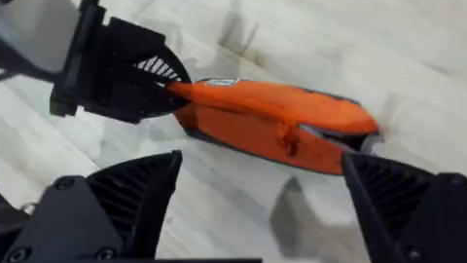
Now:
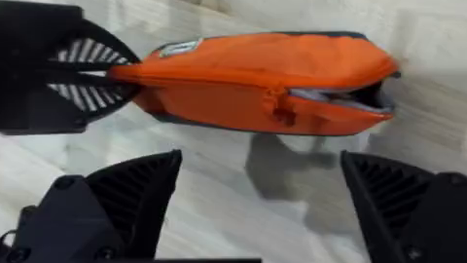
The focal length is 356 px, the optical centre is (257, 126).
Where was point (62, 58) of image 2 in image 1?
[140, 67]
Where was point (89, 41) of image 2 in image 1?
[160, 61]
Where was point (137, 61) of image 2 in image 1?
[190, 83]
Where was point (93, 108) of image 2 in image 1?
[150, 109]
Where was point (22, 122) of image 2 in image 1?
[105, 103]
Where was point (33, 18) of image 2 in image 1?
[132, 37]
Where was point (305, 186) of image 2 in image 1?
[293, 212]
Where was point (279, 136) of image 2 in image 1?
[281, 168]
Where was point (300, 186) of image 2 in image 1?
[288, 211]
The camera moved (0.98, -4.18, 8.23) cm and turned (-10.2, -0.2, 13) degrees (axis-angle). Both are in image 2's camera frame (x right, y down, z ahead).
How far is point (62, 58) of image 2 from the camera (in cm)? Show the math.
In image 1: (140, 67)
Lens distortion: small
With the camera's turn undone = (140, 67) rotated by (10.2, 0.2, -13) degrees = (119, 29)
Shift in x = 119 - 62 = 57 px
Pixels from centre = 119 - 257 = -138 px
Depth = (focal length * move right - pixels from centre * move ahead) / shift = (356 * 0.98 - (-138) * 8.23) / 57 = (348.88 - (-1135.74)) / 57 = 1484.62 / 57 = 26.0 cm
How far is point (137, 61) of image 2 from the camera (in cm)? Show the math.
In image 1: (190, 83)
Lens distortion: small
With the camera's turn undone = (190, 83) rotated by (10.2, 0.2, -13) degrees = (173, 34)
Shift in x = 173 - 137 = 36 px
Pixels from centre = 173 - 257 = -84 px
Depth = (focal length * move right - pixels from centre * move ahead) / shift = (356 * 0.98 - (-84) * 8.23) / 36 = (348.88 - (-691.32)) / 36 = 1040.2 / 36 = 28.9 cm
